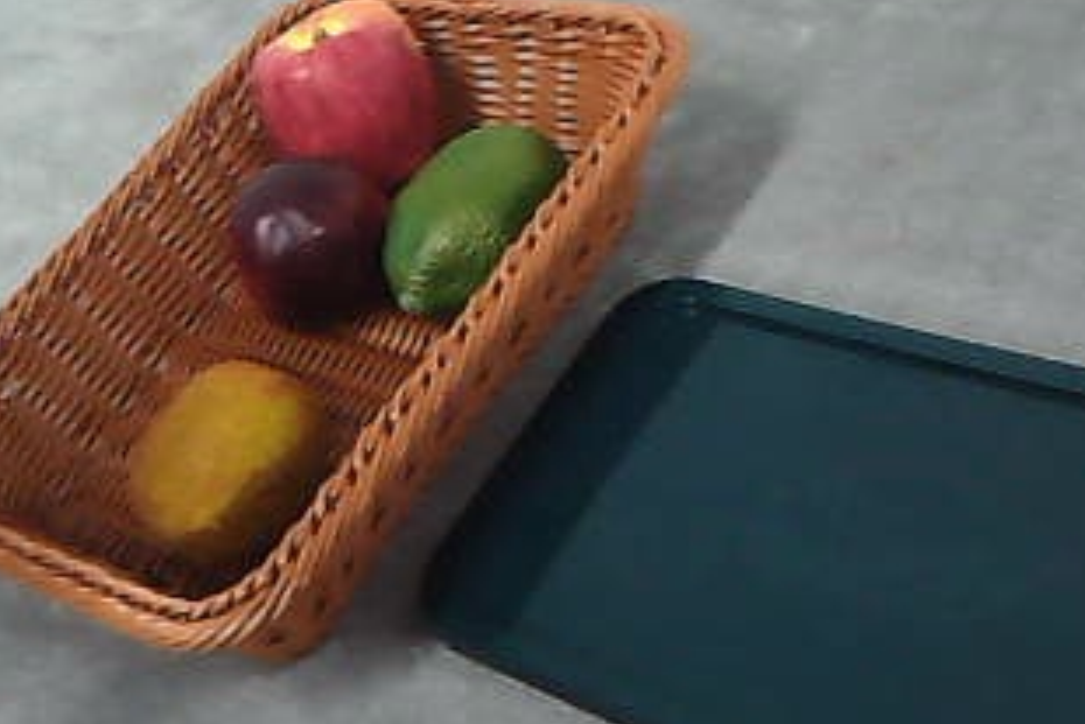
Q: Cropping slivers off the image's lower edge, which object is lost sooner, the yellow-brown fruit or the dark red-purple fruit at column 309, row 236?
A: the yellow-brown fruit
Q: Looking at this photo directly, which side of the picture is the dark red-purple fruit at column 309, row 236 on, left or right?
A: left
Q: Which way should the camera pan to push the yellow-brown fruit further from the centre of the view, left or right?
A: right
